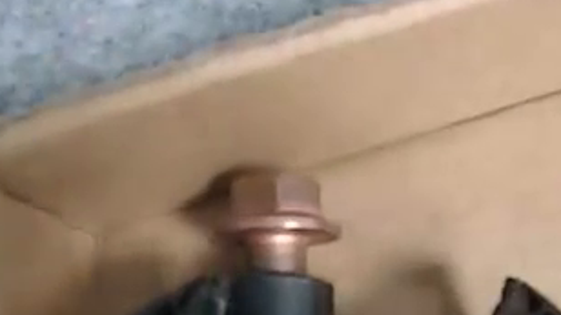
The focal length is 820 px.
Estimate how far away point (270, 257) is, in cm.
12.3
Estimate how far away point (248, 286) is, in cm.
11.8
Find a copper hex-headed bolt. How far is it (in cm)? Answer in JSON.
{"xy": [275, 204], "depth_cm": 12.3}
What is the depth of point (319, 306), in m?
0.121
